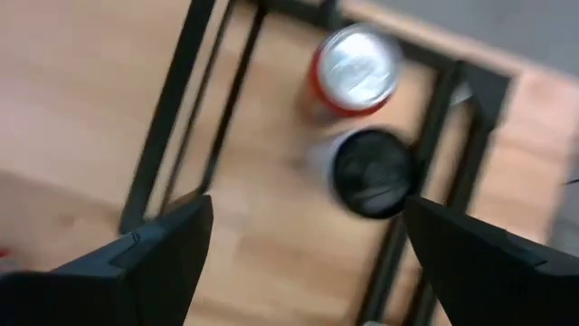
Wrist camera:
Which way is the red can, left or right of the gripper jaws?
Answer: Right!
what's the forward distance to the red can from the fingertips along the tool axis
(Unit: inches)
Answer: The red can: 4.5 inches.
